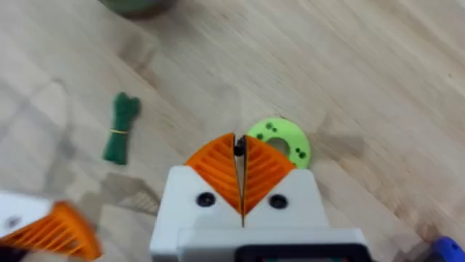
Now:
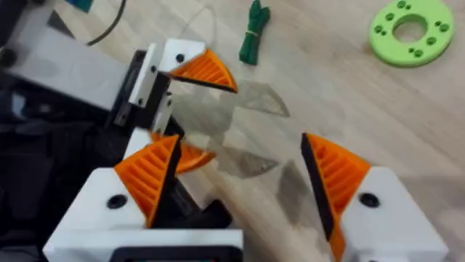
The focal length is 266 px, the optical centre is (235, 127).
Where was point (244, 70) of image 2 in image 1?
[111, 167]
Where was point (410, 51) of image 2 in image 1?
hidden
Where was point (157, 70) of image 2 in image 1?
out of view
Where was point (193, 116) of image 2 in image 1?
hidden
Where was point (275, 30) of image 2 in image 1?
[147, 126]
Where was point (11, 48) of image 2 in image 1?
out of view
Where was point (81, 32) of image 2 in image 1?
out of view
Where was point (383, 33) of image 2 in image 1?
hidden
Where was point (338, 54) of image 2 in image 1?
hidden
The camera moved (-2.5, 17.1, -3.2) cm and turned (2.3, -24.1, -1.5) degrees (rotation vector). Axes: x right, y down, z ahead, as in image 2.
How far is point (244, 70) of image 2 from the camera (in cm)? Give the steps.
In image 1: (111, 167)
Lens distortion: small
Without the rotation = (111, 167) rotated by (-2.3, 24.1, 1.5) degrees = (229, 172)
Parallax in y = 172 - 70 = 102 px
Pixels from centre = 172 - 127 = 45 px
Depth = (focal length × move down - pixels from centre × move ahead) / parallax = (266 × 17.1 - 45 × (-3.2)) / 102 = (4548.6 - (-144)) / 102 = 4692.6 / 102 = 46.0 cm
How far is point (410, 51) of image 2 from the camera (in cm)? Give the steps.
In image 1: hidden, so can't triangulate
Depth ≈ 33.3 cm
